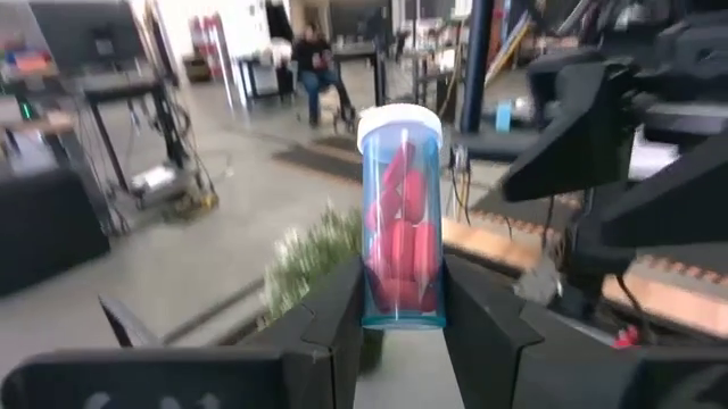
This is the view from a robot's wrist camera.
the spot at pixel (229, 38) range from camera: 498.2 cm
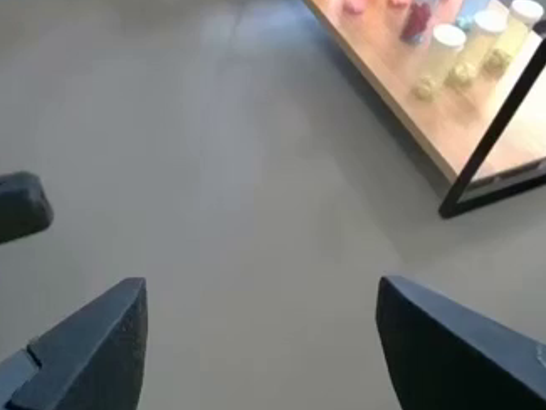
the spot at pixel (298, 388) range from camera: 36.9 cm
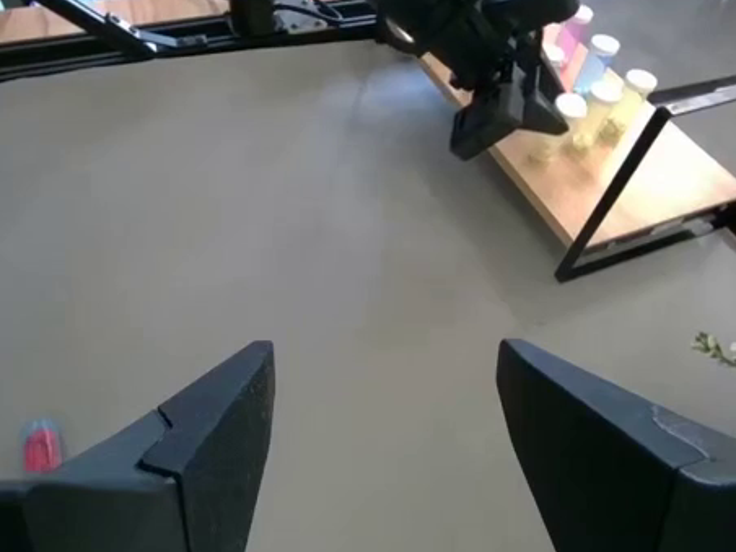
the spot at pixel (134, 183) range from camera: 49.2 cm
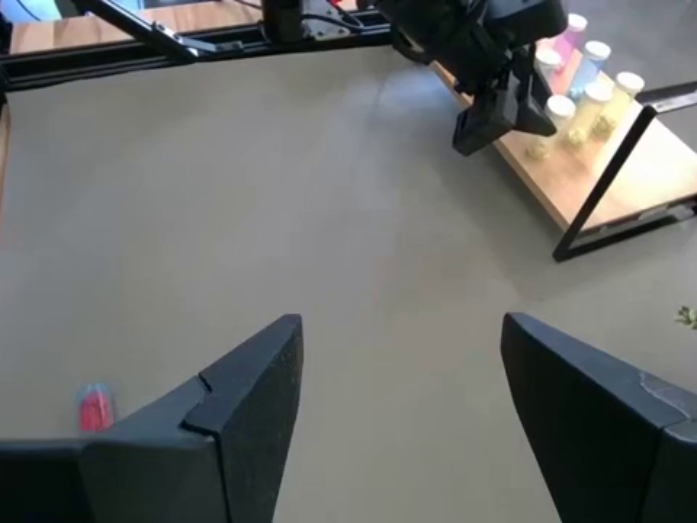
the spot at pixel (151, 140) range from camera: 53.6 cm
